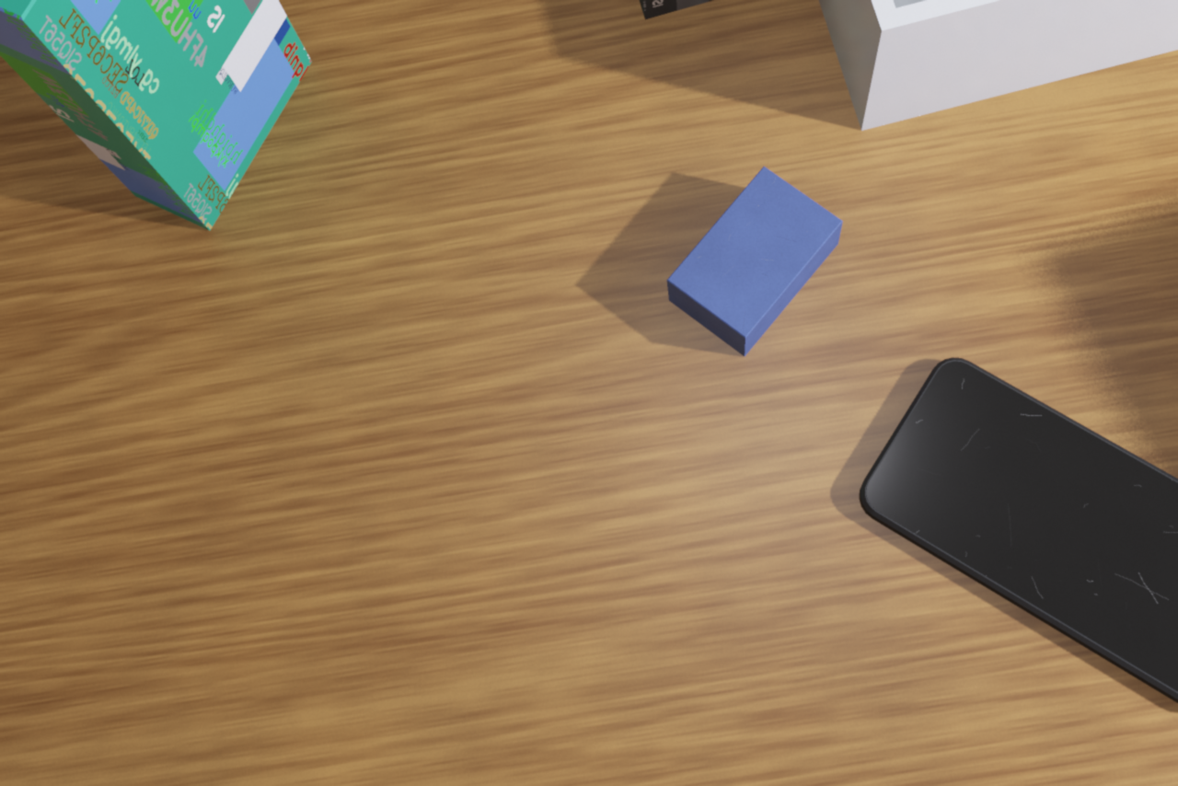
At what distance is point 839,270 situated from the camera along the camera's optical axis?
0.541 meters

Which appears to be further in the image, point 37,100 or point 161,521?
point 37,100

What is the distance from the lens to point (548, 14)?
585mm

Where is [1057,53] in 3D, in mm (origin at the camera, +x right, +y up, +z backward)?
(178, 129, -533)

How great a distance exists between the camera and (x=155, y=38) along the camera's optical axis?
18.94 inches

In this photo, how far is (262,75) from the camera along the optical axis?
0.556 m

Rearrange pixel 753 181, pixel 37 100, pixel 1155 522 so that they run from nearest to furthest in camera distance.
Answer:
pixel 1155 522, pixel 753 181, pixel 37 100

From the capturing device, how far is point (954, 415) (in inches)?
20.18

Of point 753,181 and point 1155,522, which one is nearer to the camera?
point 1155,522

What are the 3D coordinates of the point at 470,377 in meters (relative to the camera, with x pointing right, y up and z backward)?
(-0.046, 0.006, -0.542)

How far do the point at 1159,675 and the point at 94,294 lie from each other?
0.427 m

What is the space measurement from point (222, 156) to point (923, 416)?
289 mm

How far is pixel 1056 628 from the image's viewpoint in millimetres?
492

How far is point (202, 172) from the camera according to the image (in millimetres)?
546

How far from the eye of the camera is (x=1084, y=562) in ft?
1.619

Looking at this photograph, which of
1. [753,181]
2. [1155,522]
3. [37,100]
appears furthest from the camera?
[37,100]

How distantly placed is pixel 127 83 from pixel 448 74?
0.146 m

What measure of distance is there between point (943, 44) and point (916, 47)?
1.1 cm

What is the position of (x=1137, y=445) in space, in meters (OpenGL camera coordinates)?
(0.200, -0.019, -0.512)

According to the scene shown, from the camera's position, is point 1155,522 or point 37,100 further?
point 37,100

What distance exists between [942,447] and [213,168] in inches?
11.79

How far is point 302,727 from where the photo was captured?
0.510m

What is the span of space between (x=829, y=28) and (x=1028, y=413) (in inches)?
6.95
